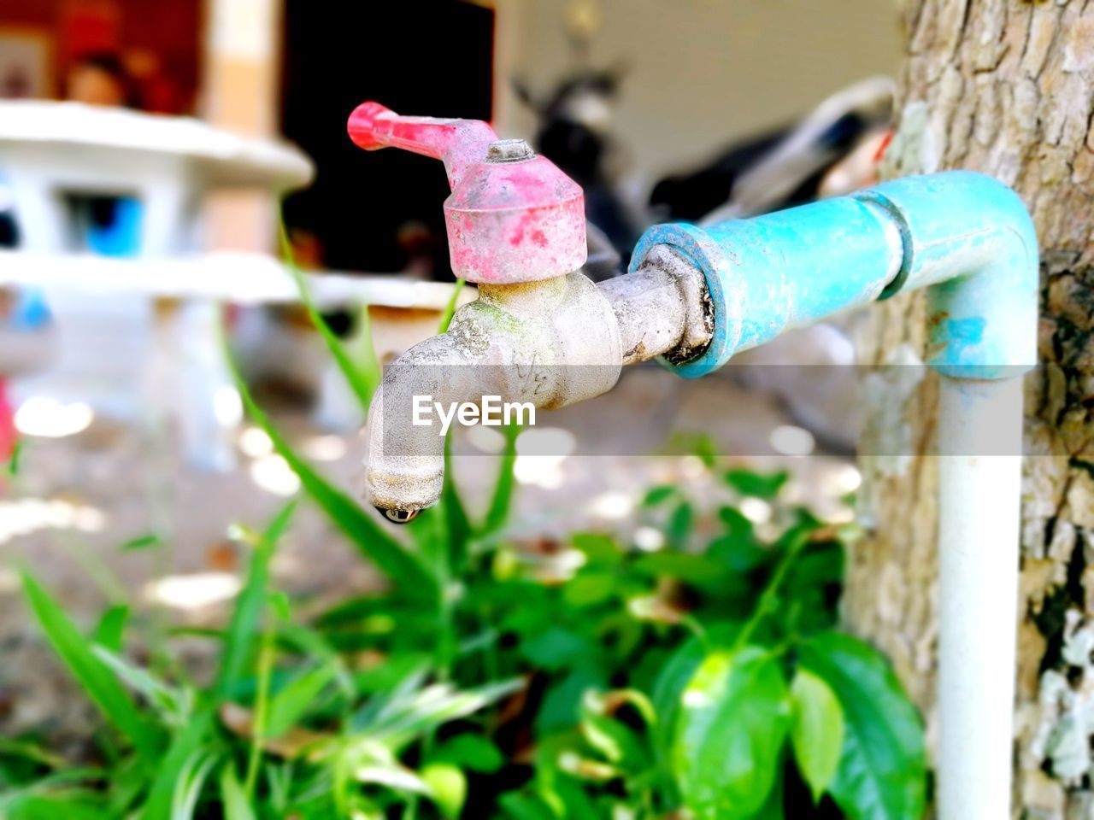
Prompt: Camera distance of the teal blue pipe seen at <878, 266>? In cm, please. A rough figure will do.
Response: 36 cm

Prompt: Camera distance of the pink faucet handle seen at <491, 196>? In cm, please. A rough figure will do.
Response: 32 cm

Prompt: Camera distance of the pipe elbow seen at <967, 269>? In cm, please. A rough figure will do.
Response: 38 cm

Prompt: Camera distance of the water faucet seen at <513, 301>? In cm, please. A rough figure will do.
Response: 34 cm

Prompt: Camera distance of the faucet spout seen at <481, 370>? In cm, please. A rough figure will do.
Response: 33 cm

